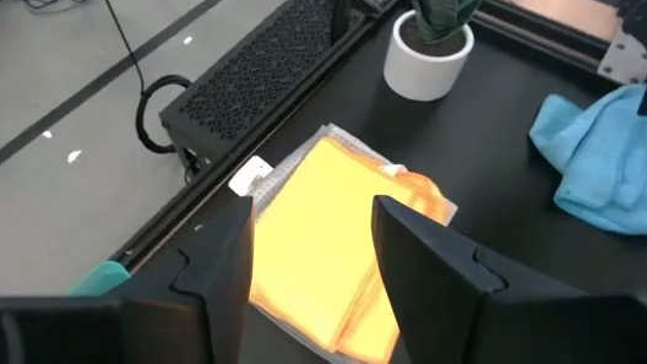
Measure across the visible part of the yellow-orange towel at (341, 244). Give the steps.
Real size ≈ 19.2 cm
Edge pixels: (305, 333), (376, 161)
Size in pixels = √((376 − 305)² + (333 − 161)²) = 186 px
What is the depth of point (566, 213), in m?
0.428
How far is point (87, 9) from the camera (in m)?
1.988
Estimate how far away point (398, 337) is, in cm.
36.7
